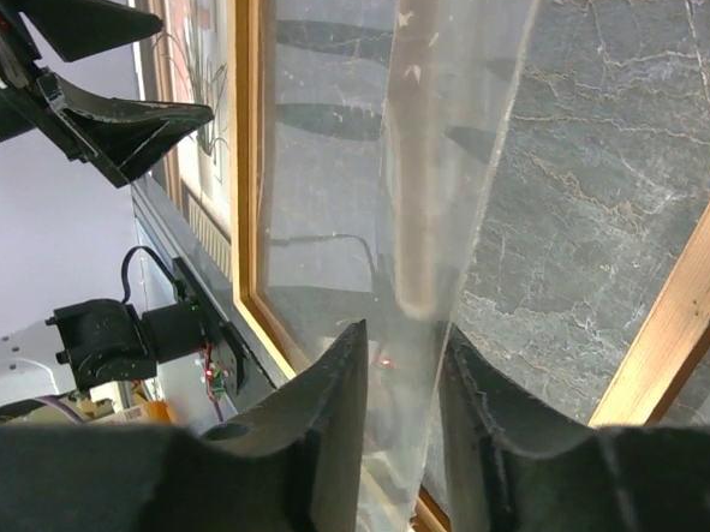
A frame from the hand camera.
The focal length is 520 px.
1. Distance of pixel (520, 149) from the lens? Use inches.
Approx. 7.8 in.
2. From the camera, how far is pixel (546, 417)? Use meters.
Approx. 0.077 m.
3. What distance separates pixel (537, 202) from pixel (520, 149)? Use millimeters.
Approx. 22 mm.
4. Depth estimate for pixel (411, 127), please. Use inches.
Approx. 9.8 in.
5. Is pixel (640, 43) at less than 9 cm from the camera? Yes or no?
No.
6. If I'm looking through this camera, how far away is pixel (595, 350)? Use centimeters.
Approx. 19.1 cm.
